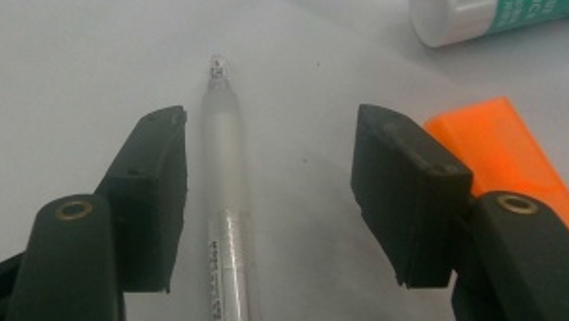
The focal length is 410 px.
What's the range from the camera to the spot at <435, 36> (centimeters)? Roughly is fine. 13 cm from the camera.
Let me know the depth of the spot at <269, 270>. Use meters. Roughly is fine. The camera is 0.11 m from the spot at <269, 270>.
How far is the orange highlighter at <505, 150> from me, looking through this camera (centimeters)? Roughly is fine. I'd say 11 cm.
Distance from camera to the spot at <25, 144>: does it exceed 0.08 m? yep
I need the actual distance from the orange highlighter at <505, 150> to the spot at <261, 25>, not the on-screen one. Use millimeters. 87 mm
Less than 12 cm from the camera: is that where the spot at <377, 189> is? yep
